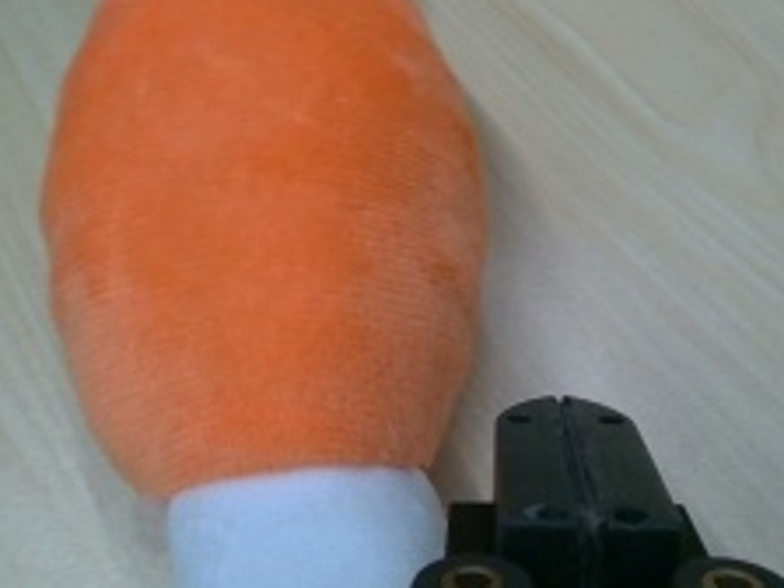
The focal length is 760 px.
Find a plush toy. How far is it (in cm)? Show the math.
Pixel: (264, 211)
Edges: (71, 368), (474, 320)
Apparent span = sqrt((474 - 71)^2 + (368 - 320)^2) = 406 px
Physical span ≈ 6.1 cm
Distance from the camera = focal length * physical span / apparent span = 760 * 6.1 / 406 = 11.4 cm
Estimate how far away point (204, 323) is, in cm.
10.6
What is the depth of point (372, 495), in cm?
10.0
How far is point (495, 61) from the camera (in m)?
0.19
